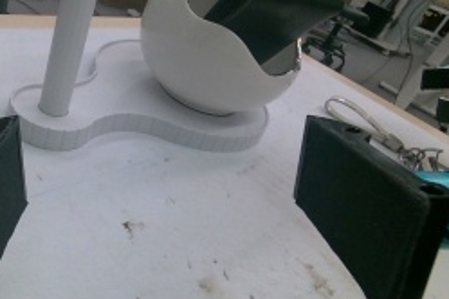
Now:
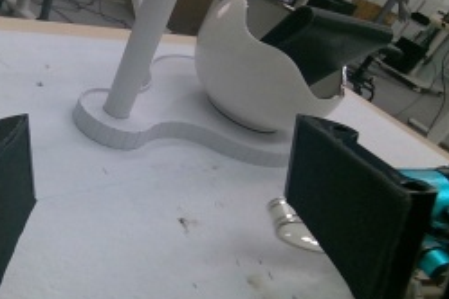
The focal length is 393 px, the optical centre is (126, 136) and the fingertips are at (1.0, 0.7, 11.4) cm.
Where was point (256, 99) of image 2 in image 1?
[207, 82]
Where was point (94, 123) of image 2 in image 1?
[27, 124]
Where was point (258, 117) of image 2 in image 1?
[213, 101]
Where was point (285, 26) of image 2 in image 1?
[228, 0]
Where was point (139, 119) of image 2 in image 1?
[80, 115]
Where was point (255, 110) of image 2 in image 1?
[208, 93]
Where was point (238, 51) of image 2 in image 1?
[183, 31]
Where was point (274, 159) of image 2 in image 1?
[232, 144]
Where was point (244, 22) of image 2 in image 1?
out of view
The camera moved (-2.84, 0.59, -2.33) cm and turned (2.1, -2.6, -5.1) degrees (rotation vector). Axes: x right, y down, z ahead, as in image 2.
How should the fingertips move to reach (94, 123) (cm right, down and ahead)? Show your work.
In image 1: (27, 124)
Lens distortion: small
Corrected for the turn = (27, 124) rotated by (-2.1, 2.6, 5.1) degrees = (47, 131)
Shift in x = 47 - 94 = -47 px
Pixels from centre = 47 - 126 = -79 px
Depth = (focal length * move right - pixels from centre * move ahead) / shift = (393 * (-2.84) - (-79) * (-2.33)) / (-47) = (-1116.12 - 184.07) / (-47) = -1300.19 / (-47) = 27.7 cm
Right of the camera = (x - centre x) * depth / focal length = (94 - 126) * 27.7 / 393 = -2.3 cm
Down from the camera = (y - centre y) * depth / focal length = (123 - 136) * 27.7 / 393 = -0.9 cm
From the fingertips = (right, down, depth) - fingertips = (-2.3, -0.9, 27.7) - (1.0, 0.7, 11.4) = (-3.3, -1.6, 16.3) cm
If I closed now, would that point be between the fingertips? no
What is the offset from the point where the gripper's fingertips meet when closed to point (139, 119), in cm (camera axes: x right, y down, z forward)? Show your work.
In image 1: (80, 115)
Lens distortion: small
Corrected for the turn = (80, 115) rotated by (-2.1, 2.6, 5.1) degrees = (99, 126)
Shift in x = 99 - 139 = -40 px
Pixels from centre = 99 - 126 = -27 px
Depth = (focal length * move right - pixels from centre * move ahead) / shift = (393 * (-2.84) - (-27) * (-2.33)) / (-40) = (-1116.12 - 62.91) / (-40) = -1179.03 / (-40) = 29.5 cm
Right of the camera = (x - centre x) * depth / focal length = (139 - 126) * 29.5 / 393 = 1.0 cm
Down from the camera = (y - centre y) * depth / focal length = (119 - 136) * 29.5 / 393 = -1.3 cm
From the fingertips = (right, down, depth) - fingertips = (1.0, -1.3, 29.5) - (1.0, 0.7, 11.4) = (0.0, -2.0, 18.1) cm
If I closed now, would that point be between the fingertips? no
